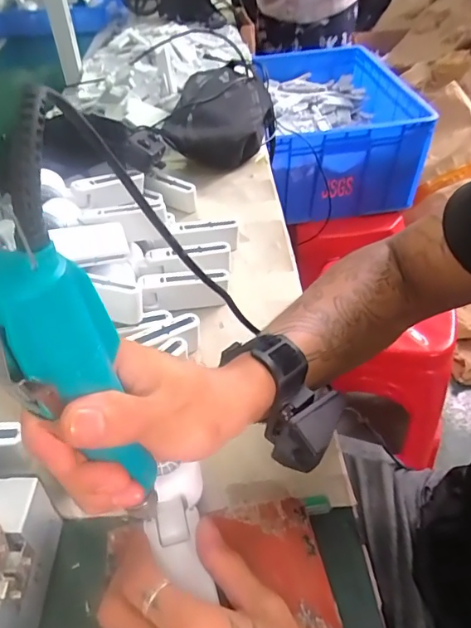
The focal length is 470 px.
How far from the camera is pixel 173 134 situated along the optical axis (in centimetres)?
72.7

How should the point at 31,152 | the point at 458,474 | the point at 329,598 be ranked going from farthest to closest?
the point at 458,474
the point at 329,598
the point at 31,152

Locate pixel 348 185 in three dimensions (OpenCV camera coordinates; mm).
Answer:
(259, -297, 1100)

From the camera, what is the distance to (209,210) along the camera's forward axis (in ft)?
2.233

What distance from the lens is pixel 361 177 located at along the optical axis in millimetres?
1094

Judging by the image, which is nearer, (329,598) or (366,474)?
(329,598)

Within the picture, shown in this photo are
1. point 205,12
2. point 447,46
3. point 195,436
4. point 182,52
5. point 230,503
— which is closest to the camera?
point 195,436

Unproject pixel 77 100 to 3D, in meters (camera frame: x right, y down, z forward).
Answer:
(-0.310, -0.417, 0.901)

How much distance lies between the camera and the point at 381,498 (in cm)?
51.6

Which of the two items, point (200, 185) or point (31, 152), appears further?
point (200, 185)

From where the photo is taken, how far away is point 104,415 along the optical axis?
197 millimetres

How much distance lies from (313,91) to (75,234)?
42.28 inches

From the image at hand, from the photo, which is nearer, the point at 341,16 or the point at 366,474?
the point at 366,474

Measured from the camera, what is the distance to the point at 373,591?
342 millimetres

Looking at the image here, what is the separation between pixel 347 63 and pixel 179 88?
2.227ft

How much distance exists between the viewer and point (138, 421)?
209 mm

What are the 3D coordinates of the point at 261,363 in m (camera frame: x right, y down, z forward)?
(0.017, 0.033, 0.308)

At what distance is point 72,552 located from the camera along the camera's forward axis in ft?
1.144

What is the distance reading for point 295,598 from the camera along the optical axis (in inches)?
11.76

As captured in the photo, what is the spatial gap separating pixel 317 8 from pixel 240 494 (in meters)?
1.539

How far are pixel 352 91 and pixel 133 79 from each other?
2.213ft

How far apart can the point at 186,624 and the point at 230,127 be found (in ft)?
2.352

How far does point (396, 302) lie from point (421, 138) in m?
0.819
